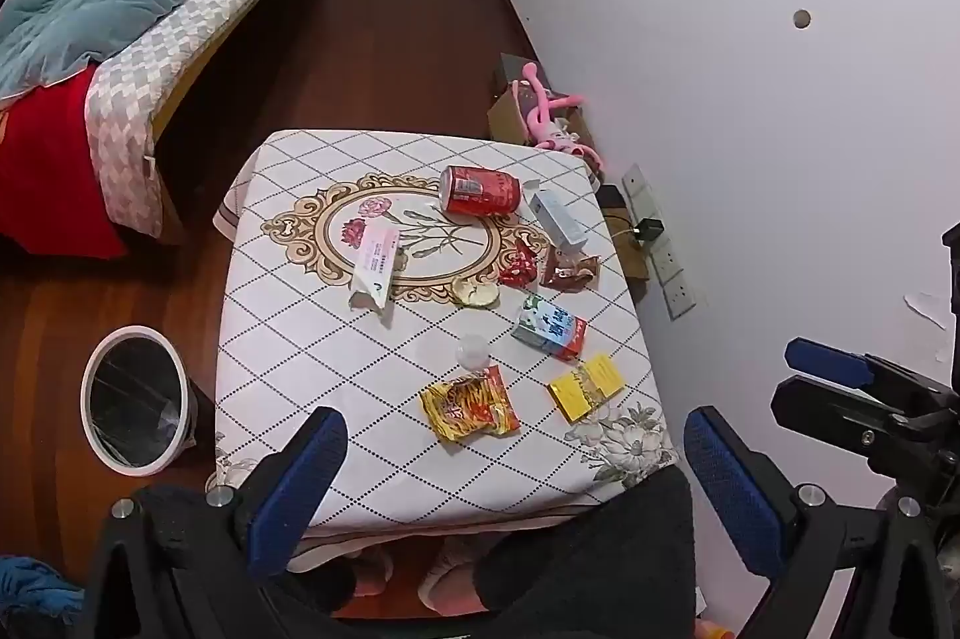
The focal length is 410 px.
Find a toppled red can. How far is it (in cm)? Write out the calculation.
Pixel: (480, 189)
Opposite edges: (438, 189), (521, 196)
Span in the image = sqrt((521 - 438)^2 + (196 - 189)^2) = 83 px
Real span ≈ 11.7 cm
Depth = focal length * real span / span in the image = 410 * 11.7 / 83 = 57.8 cm
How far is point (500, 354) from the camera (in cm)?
49.4
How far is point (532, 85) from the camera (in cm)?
125.5
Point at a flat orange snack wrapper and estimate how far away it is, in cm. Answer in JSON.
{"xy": [471, 411], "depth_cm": 43.8}
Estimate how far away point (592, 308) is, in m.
0.577
